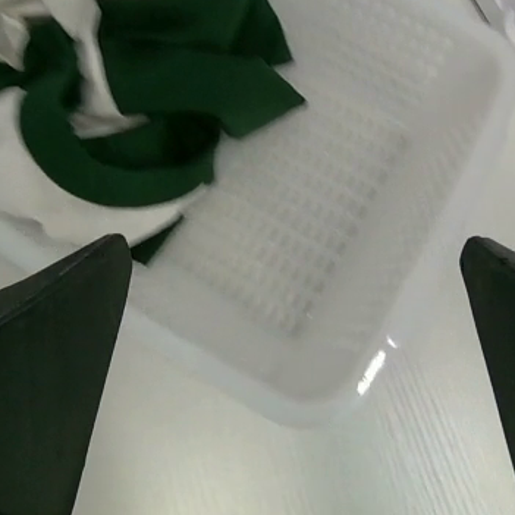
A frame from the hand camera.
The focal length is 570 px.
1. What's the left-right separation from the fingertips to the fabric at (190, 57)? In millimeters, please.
Maybe 73 mm left.
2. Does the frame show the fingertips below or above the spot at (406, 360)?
The fingertips appear above the spot at (406, 360) in the frame.
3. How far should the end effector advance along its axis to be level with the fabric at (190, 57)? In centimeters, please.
About 20.7 cm along the axis.
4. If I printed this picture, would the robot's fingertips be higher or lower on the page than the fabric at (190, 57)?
The robot's fingertips are lower in the picture.
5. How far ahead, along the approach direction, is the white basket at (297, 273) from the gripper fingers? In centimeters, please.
12.7 cm forward.
